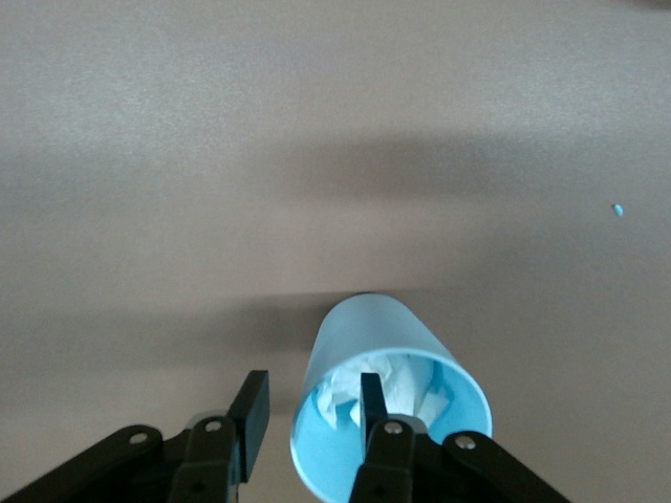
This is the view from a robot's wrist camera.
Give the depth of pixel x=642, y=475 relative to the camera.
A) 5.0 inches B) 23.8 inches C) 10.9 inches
C) 10.9 inches
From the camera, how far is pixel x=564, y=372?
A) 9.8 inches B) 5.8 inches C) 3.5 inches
A) 9.8 inches
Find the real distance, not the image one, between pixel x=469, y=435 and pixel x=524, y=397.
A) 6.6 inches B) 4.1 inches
A) 6.6 inches
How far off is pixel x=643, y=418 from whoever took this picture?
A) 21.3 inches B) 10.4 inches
B) 10.4 inches
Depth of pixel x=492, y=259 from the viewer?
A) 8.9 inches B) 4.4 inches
A) 8.9 inches
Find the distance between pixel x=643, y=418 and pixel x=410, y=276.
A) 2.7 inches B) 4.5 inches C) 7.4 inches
C) 7.4 inches
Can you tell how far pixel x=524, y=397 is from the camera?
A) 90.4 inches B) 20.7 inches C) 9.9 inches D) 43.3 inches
C) 9.9 inches
